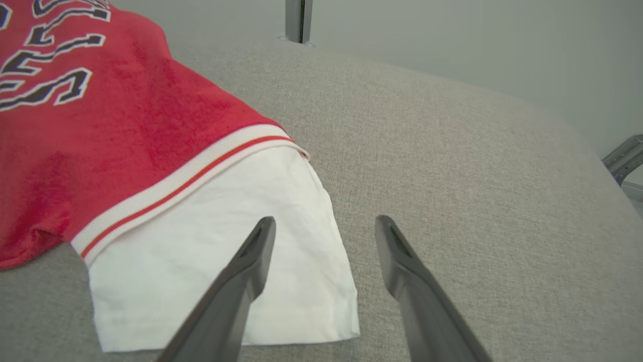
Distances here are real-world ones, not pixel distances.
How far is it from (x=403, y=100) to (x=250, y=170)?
212mm

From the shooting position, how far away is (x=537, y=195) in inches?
8.57

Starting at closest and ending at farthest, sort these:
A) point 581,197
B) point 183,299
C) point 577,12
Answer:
point 183,299 < point 581,197 < point 577,12

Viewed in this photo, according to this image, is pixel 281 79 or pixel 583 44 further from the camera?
pixel 583 44

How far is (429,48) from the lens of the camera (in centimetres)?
60.6

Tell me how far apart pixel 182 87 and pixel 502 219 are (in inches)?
9.64

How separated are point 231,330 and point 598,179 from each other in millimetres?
389

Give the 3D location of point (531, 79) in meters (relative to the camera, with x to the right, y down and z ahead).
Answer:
(0.537, -0.307, 0.613)

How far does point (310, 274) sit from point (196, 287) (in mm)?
59

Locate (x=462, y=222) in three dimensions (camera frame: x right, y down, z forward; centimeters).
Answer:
(10.5, 1.7, 18.3)

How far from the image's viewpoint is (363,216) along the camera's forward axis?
0.563 feet

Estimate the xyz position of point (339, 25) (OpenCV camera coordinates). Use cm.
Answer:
(4.3, -43.0, 60.6)

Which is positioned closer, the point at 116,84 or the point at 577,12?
the point at 116,84

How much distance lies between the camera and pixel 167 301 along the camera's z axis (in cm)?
12.0

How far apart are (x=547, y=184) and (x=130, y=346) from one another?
0.34 meters

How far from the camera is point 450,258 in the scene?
0.16m

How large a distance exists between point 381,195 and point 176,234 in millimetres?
136

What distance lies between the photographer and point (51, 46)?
0.15 meters

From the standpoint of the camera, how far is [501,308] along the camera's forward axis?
0.15 meters

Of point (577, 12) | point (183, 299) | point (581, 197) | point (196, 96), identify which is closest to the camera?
point (183, 299)

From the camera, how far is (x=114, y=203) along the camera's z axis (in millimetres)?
129

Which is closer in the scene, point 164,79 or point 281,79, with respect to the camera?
point 164,79

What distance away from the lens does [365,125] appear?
0.767ft
